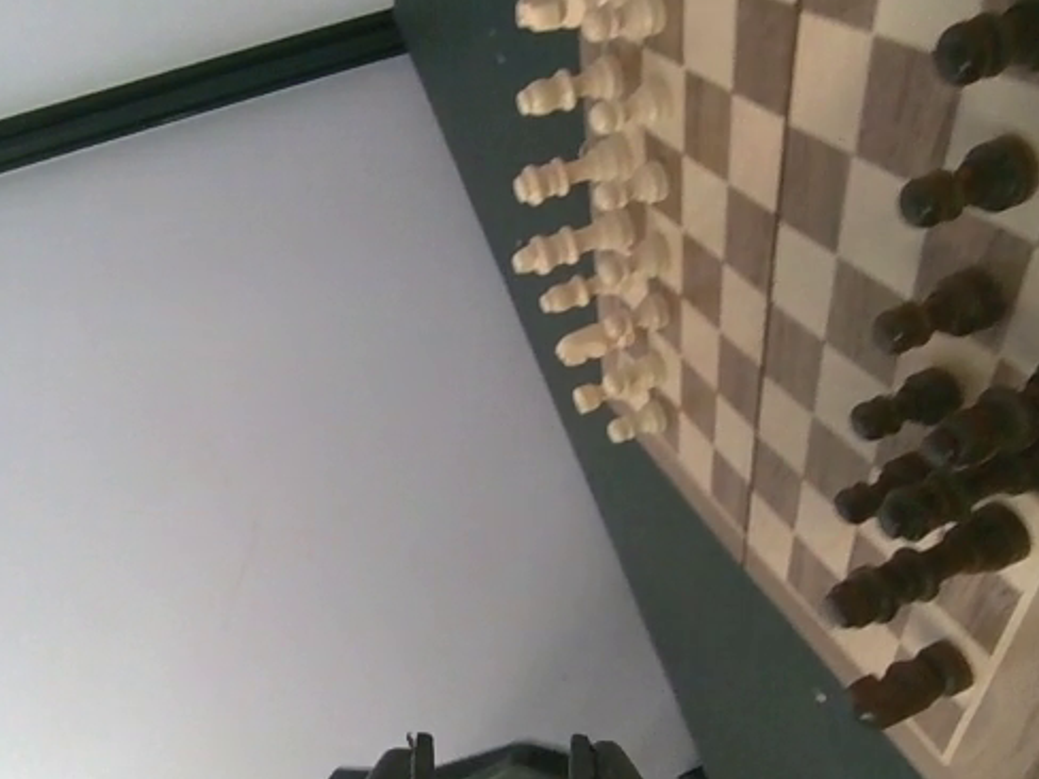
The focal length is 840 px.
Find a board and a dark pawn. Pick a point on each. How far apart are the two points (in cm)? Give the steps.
Board: at (814, 105), depth ~ 23.0 cm
Dark pawn: at (993, 179), depth ~ 17.5 cm
Offset in the image plane ~ 4.5 cm
Depth offset = 23.0 - 17.5 = 5.5 cm
Straight-line distance = sqrt(offset in the image plane**2 + depth offset**2) = sqrt(4.5**2 + 5.5**2) = 7.1 cm
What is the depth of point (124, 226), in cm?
73.6
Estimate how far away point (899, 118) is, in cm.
20.4
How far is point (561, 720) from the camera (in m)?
0.724
